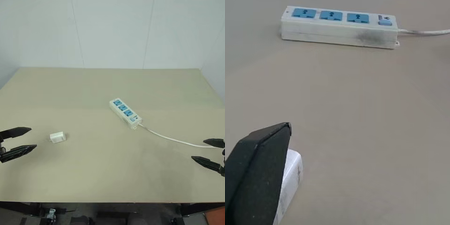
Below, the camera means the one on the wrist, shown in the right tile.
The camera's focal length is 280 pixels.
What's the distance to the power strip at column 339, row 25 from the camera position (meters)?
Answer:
0.401 m
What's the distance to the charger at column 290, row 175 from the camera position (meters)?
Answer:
0.204 m
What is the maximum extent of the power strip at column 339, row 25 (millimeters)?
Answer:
168 mm
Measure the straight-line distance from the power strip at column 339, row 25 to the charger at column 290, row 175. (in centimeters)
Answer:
26.0 cm
